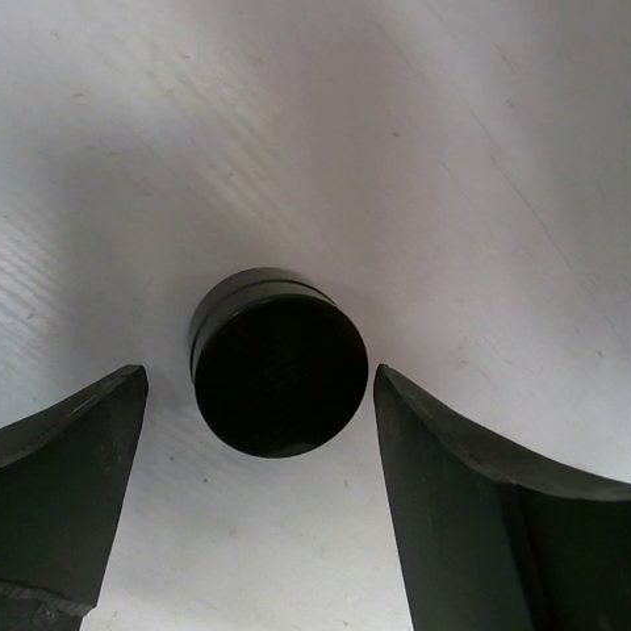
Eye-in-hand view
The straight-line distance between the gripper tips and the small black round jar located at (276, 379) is two centimetres.
